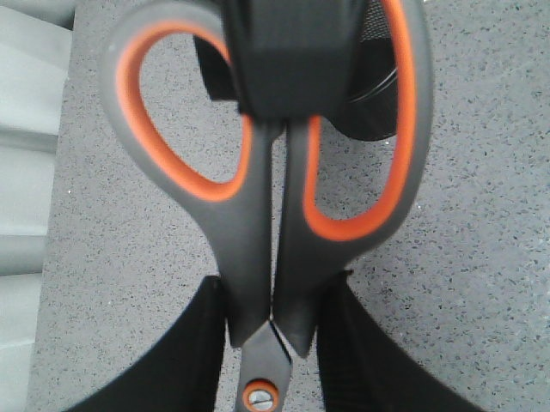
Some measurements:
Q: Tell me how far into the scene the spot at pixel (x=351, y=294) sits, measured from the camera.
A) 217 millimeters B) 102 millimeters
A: B) 102 millimeters
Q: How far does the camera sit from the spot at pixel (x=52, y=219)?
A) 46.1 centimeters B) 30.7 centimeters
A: A) 46.1 centimeters
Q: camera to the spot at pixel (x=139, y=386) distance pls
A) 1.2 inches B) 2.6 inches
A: B) 2.6 inches
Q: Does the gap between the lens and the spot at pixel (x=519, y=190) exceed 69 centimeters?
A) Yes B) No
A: B) No
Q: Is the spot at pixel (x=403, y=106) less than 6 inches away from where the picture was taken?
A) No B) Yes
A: B) Yes
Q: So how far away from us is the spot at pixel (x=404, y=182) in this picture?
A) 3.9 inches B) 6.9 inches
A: A) 3.9 inches
